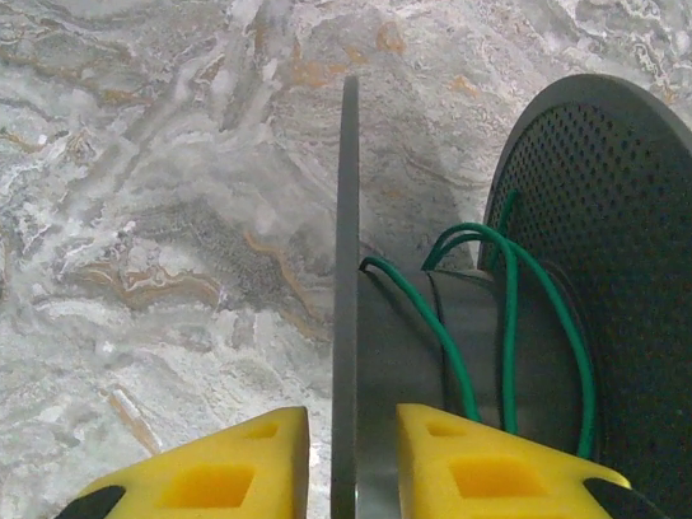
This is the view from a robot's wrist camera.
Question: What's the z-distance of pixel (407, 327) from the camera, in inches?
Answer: 5.9in.

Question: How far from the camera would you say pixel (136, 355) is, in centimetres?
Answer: 27.6cm.

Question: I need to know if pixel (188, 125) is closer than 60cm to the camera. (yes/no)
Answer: Yes.

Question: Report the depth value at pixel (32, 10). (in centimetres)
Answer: 24.5cm.

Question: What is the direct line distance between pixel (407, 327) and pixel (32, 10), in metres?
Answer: 0.249m.

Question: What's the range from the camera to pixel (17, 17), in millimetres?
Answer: 245mm.

